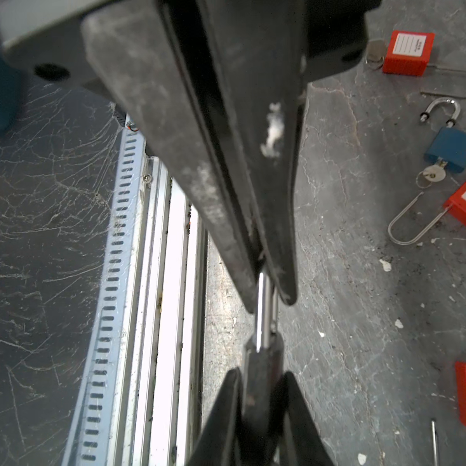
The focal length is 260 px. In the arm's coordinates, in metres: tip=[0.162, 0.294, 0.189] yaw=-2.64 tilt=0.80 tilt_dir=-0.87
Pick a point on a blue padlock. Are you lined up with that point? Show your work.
Blue padlock: at (452, 148)
Where the gripper would land if it went straight down: (256, 383)
Offset right in the picture ≈ 0.170 m
Offset up in the picture ≈ 0.175 m
Picture right, in the arm's axes = (cos(yaw), sin(yaw)) = (cos(-2.64), sin(-2.64)) = (-0.877, -0.481)
Picture up, in the arm's axes = (-sin(yaw), cos(yaw)) = (0.481, -0.877)
Move = offset right · picture right + offset up · picture up = 0.170 · (-0.877, -0.481) + 0.175 · (0.481, -0.877) = (-0.065, -0.235) m
Goal = tip + move = (0.162, 0.294) + (-0.065, -0.235) = (0.097, 0.059) m
Length of the move = √((-0.065)² + (-0.235)²) = 0.244 m
Lined up (within 0.02 m)? 0.244 ≥ 0.02, so no
